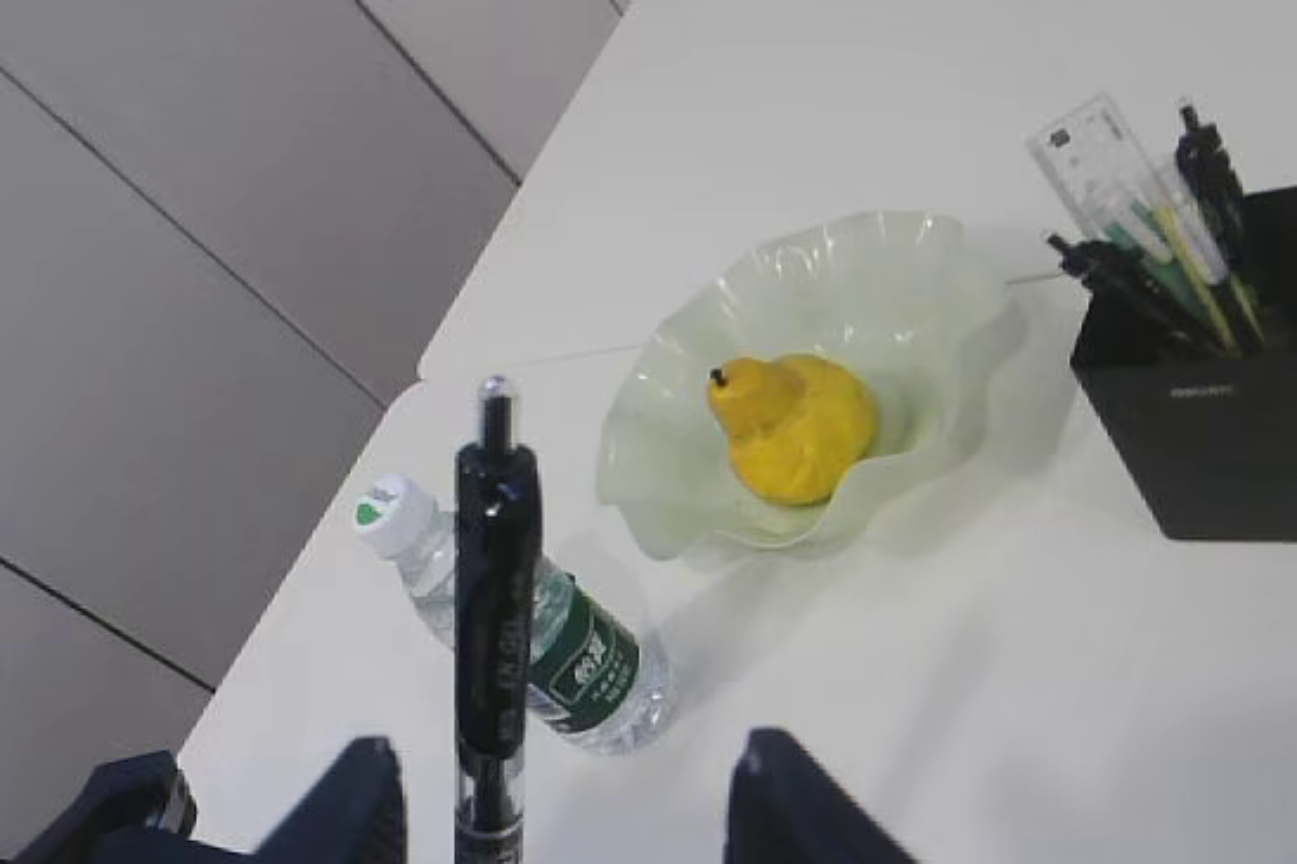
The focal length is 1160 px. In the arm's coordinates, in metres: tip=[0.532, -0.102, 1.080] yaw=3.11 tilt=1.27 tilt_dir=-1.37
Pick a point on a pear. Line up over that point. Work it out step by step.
Pear: pixel (791, 429)
Where the gripper would land: below the image
Offset right in the image ≈ -0.060 m
Offset up in the image ≈ 0.340 m
Image right, in the arm's axes = (cos(yaw), sin(yaw)) = (cos(3.11), sin(3.11)) = (-1.000, 0.032)
Image up, in the arm's axes = (-sin(yaw), cos(yaw)) = (-0.032, -1.000)
Move = offset right × image right + offset up × image up = -0.060 × (-1.000, 0.032) + 0.340 × (-0.032, -1.000) = (0.049, -0.342) m
Goal = tip + move = (0.532, -0.102) + (0.049, -0.342) = (0.581, -0.444) m
Length of the move = √(0.049² + (-0.342)²) = 0.345 m
Lined up to begin with (within 0.02 m)? 0.345 ≥ 0.02, so no
